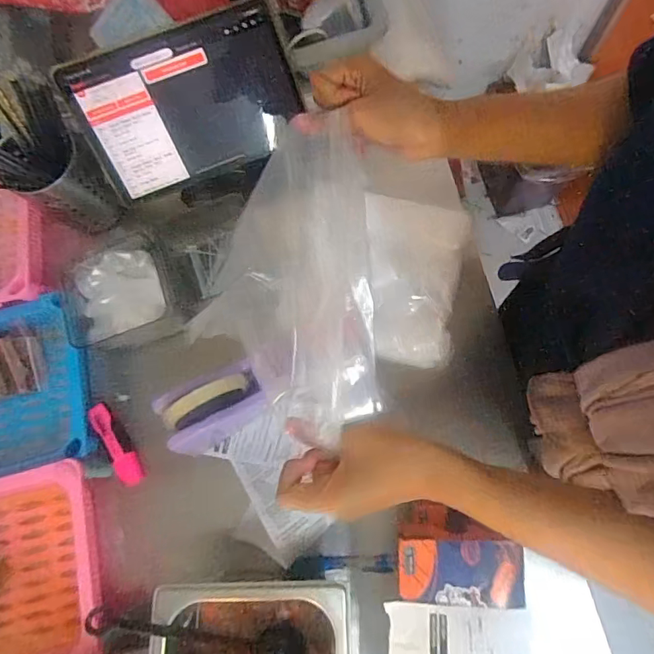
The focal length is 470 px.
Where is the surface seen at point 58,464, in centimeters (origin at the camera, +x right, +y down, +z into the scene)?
(-27.3, 13.6, 51.7)

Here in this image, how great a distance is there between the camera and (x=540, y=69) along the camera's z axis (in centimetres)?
99.4

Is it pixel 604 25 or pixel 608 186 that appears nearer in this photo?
pixel 608 186

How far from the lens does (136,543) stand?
58.1cm

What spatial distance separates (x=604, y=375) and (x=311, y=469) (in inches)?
8.31

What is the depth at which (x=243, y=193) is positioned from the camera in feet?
1.93

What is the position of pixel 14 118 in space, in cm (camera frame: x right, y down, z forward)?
(-33.5, -22.7, 50.2)

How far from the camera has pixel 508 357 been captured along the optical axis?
532 millimetres

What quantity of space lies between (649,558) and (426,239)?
1.234 feet

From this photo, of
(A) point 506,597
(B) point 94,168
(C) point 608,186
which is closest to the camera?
(C) point 608,186

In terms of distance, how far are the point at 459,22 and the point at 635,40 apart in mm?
339

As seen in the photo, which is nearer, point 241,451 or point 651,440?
point 651,440

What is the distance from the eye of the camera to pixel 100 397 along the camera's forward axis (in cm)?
58.2

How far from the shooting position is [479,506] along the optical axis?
0.33 m

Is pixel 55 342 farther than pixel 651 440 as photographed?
Yes

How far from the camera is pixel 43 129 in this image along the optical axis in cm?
51.2

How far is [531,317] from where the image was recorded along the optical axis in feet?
1.65

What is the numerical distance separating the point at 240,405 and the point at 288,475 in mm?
171

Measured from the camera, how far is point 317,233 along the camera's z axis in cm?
55.9

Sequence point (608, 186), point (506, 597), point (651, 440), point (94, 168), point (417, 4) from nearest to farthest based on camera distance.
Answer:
1. point (651, 440)
2. point (608, 186)
3. point (506, 597)
4. point (94, 168)
5. point (417, 4)

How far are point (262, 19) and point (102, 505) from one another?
58.3 centimetres

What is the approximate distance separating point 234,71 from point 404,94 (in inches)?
10.50

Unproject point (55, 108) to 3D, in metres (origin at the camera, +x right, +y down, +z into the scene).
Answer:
(-0.293, -0.240, 0.503)
